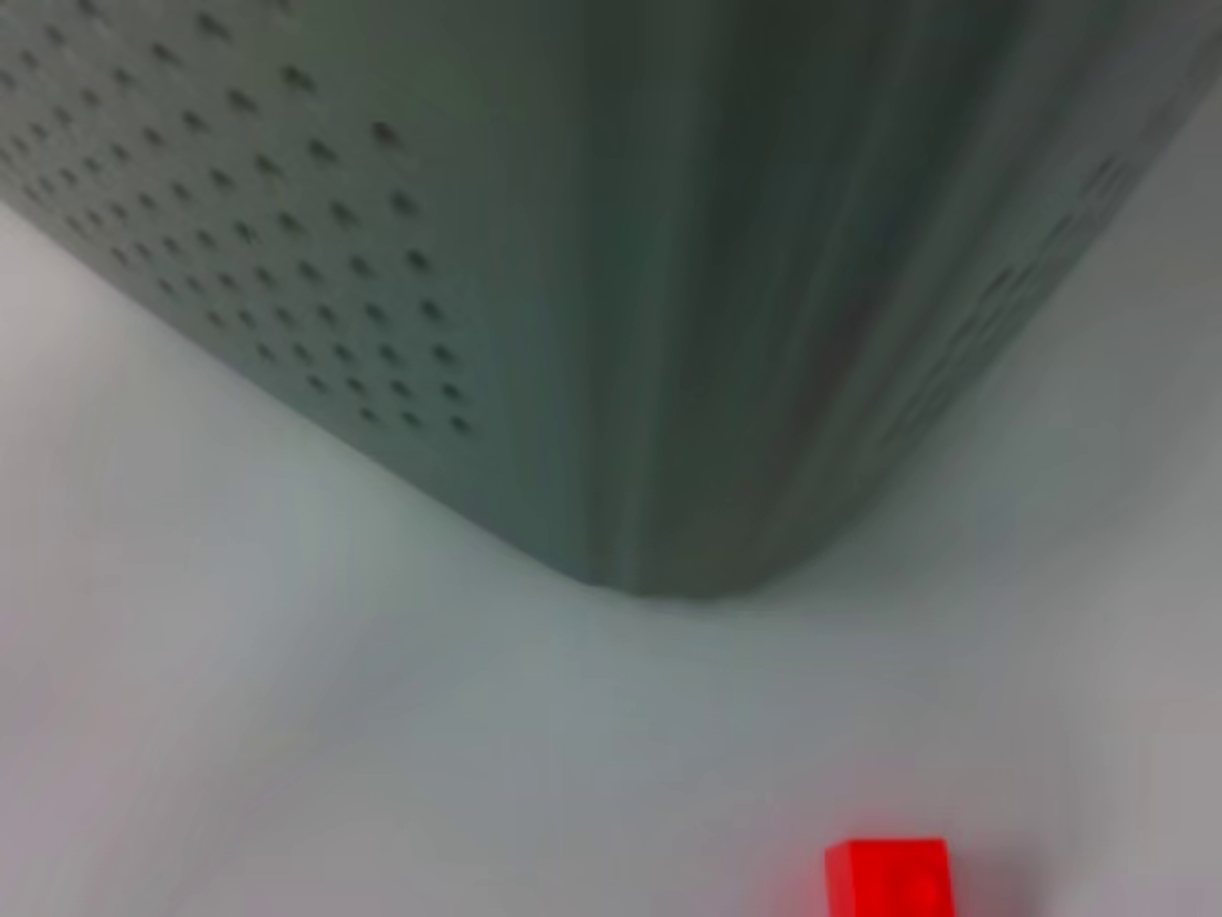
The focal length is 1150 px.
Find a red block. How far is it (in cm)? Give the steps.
Position in the image: (888, 885)
Endpoints: (825, 877), (949, 877)
Size in the image = 949 − 825 = 124 px
Real size ≈ 2.1 cm
Depth = focal length × real size / size in the image = 1150 × 2.1 / 124 = 19.5 cm
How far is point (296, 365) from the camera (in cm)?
18.9
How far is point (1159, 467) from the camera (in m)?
0.233
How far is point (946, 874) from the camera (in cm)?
18.5
